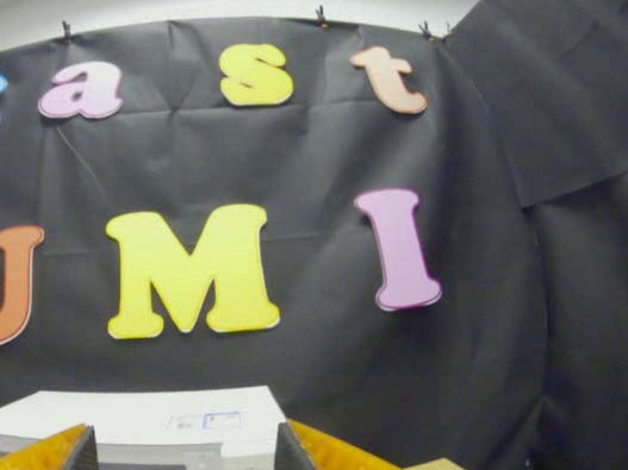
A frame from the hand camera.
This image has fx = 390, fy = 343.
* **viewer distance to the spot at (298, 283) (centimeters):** 92
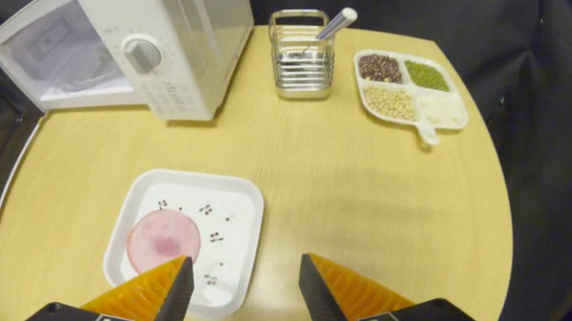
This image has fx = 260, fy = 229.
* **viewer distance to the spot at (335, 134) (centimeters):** 31
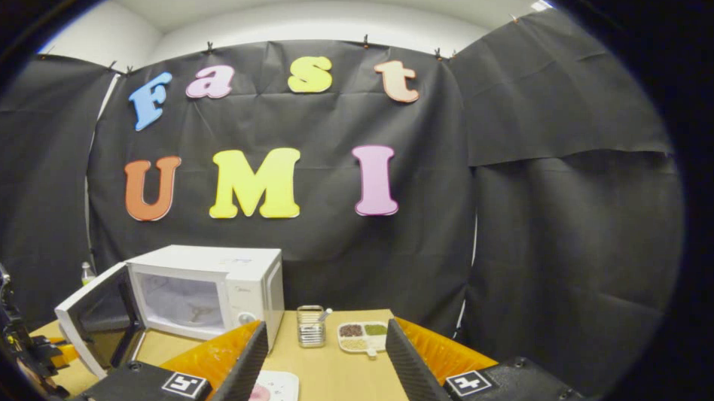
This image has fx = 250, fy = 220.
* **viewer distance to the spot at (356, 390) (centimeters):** 38
